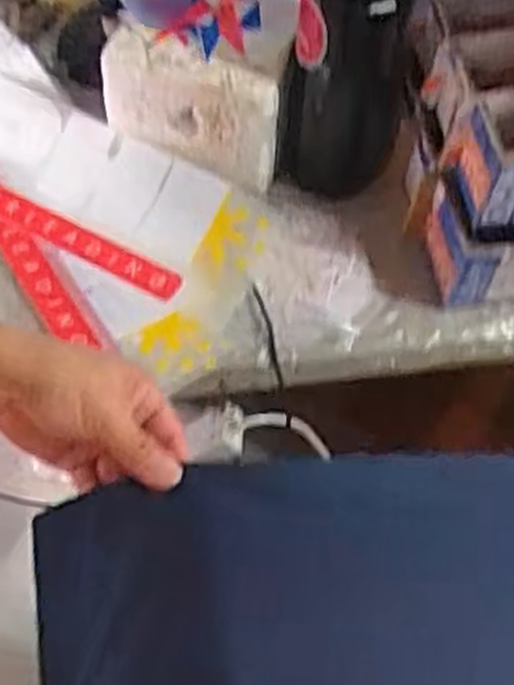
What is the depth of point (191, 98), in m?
0.704
